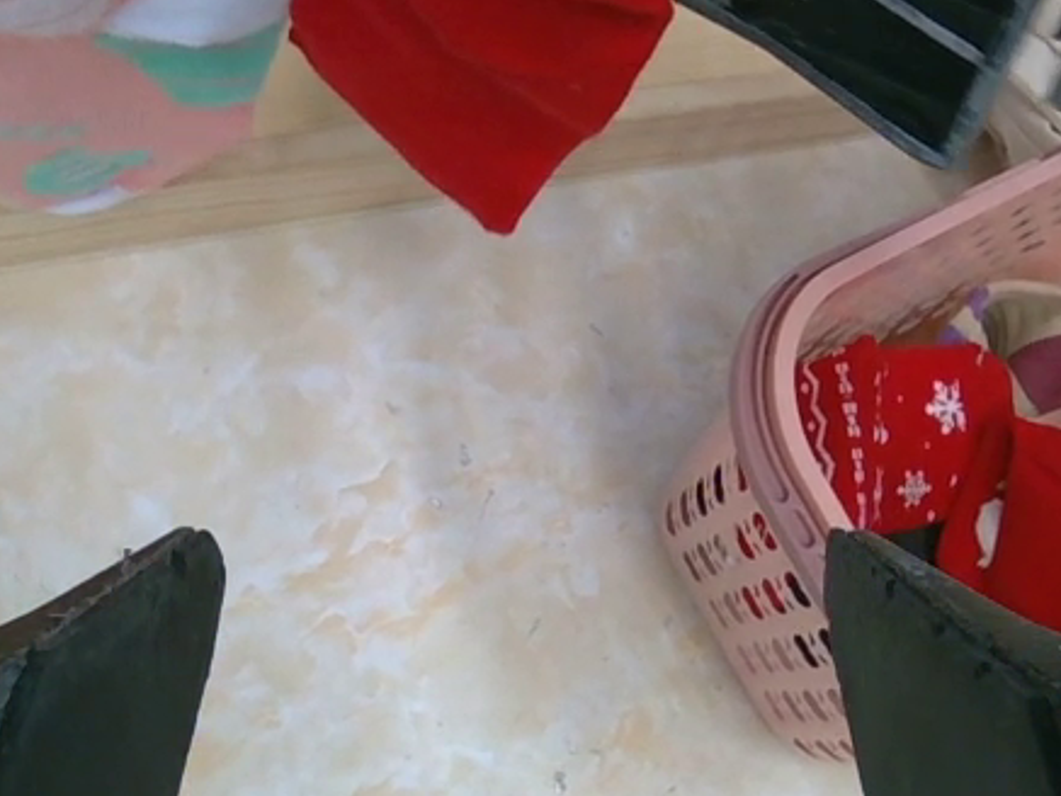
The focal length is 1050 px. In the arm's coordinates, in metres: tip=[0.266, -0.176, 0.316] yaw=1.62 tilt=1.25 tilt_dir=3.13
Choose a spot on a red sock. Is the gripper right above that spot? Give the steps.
Red sock: at (494, 10)
Spot straight below the gripper: (369, 734)
Gap right in the picture ≈ -0.002 m
Gap up in the picture ≈ 0.117 m
Picture right, in the arm's axes = (cos(yaw), sin(yaw)) = (cos(1.62), sin(1.62)) = (-0.049, 0.999)
Picture up, in the arm's axes = (-sin(yaw), cos(yaw)) = (-0.999, -0.049)
Move = gap right × picture right + gap up × picture up = -0.002 × (-0.049, 0.999) + 0.117 × (-0.999, -0.049) = (-0.117, -0.008) m
Goal = tip + move = (0.266, -0.176) + (-0.117, -0.008) = (0.149, -0.184) m
Length of the move = √((-0.117)² + (-0.008)²) = 0.117 m
Lined up (within 0.02 m)? 0.117 ≥ 0.02, so no
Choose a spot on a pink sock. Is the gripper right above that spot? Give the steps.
Pink sock: at (57, 10)
Spot straight below the gripper: (369, 734)
Gap right in the picture ≈ -0.094 m
Gap up in the picture ≈ 0.131 m
Picture right, in the arm's axes = (cos(yaw), sin(yaw)) = (cos(1.62), sin(1.62)) = (-0.049, 0.999)
Picture up, in the arm's axes = (-sin(yaw), cos(yaw)) = (-0.999, -0.049)
Move = gap right × picture right + gap up × picture up = -0.094 × (-0.049, 0.999) + 0.131 × (-0.999, -0.049) = (-0.126, -0.100) m
Goal = tip + move = (0.266, -0.176) + (-0.126, -0.100) = (0.140, -0.276) m
Length of the move = √((-0.126)² + (-0.100)²) = 0.161 m
Lined up (within 0.02 m)? 0.161 ≥ 0.02, so no
